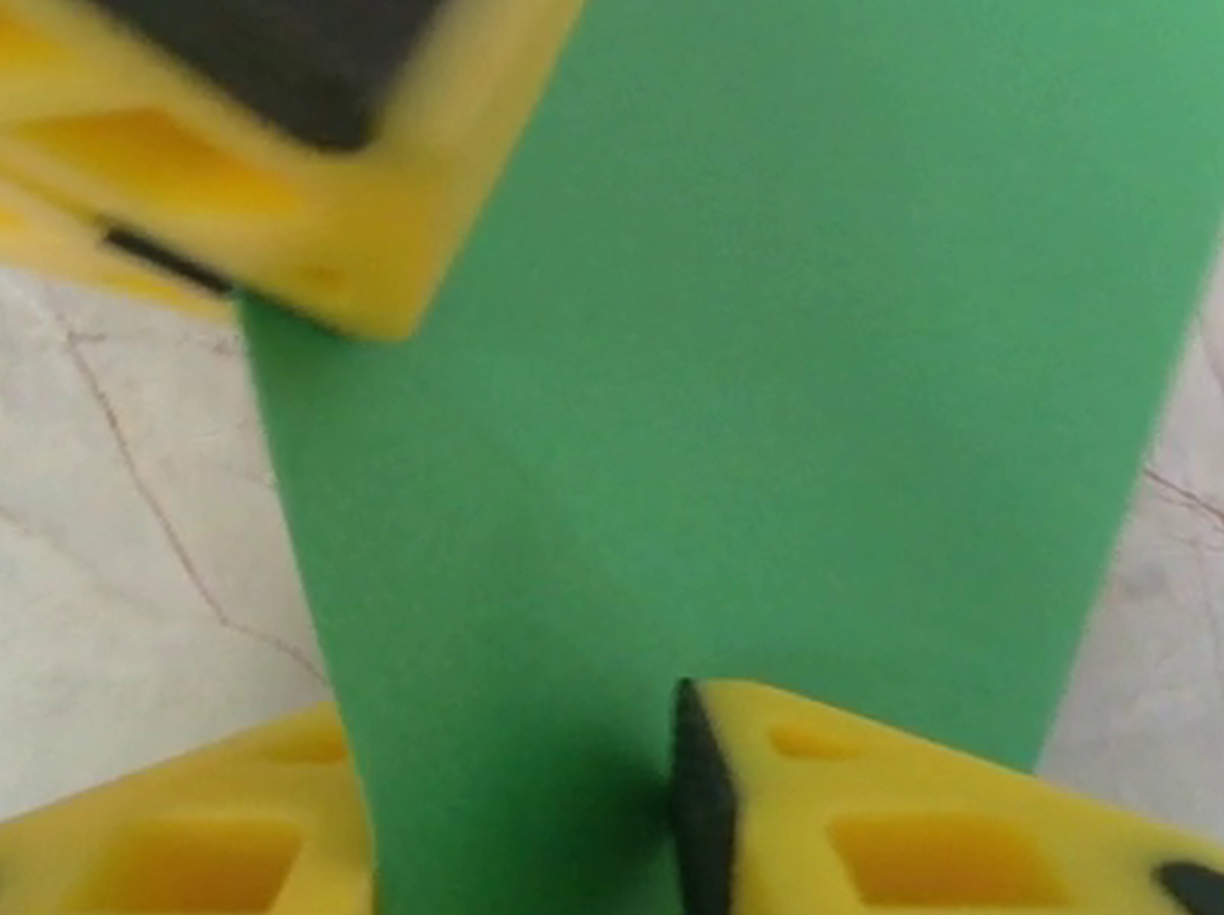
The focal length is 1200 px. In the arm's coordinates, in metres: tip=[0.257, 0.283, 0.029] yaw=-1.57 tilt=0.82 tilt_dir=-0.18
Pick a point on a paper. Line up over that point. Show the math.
Paper: at (807, 318)
Going straight down, the gripper lands at: (566, 742)
Error right in the image ≈ 0.027 m
Error up in the image ≈ 0.040 m
Image right, in the arm's axes = (cos(yaw), sin(yaw)) = (cos(-1.57), sin(-1.57)) = (0.001, -1.000)
Image up, in the arm's axes = (-sin(yaw), cos(yaw)) = (1.000, 0.001)
Move = error right * image right + error up * image up = 0.027 * (0.001, -1.000) + 0.040 * (1.000, 0.001) = (0.040, -0.027) m
New position = tip + move = (0.257, 0.283) + (0.040, -0.027) = (0.297, 0.256) m
Distance to move = sqrt(0.040^2 + (-0.027)^2) = 0.048 m
Lined up to begin with (within 0.02 m)? 0.048 >= 0.02, so no
